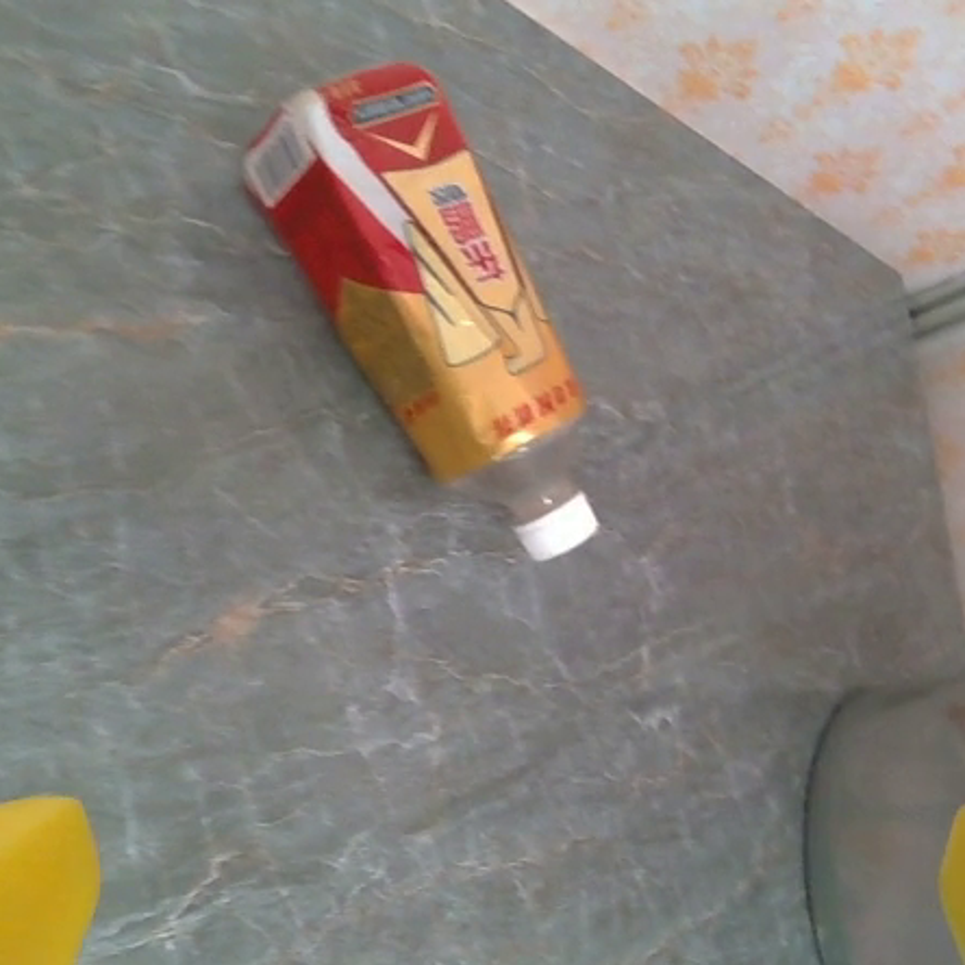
* **the bottle at column 359, row 172 grasp width:** 7.0 cm
* **the white cap distance from lens:** 31.6 cm
* **max dimension of the bottle at column 359, row 172:** 17.8 cm
* **the bottle at column 359, row 172 depth:** 27.9 cm
* **line length the bottle at column 359, row 172 to the white cap at column 553, row 533:** 14.0 cm
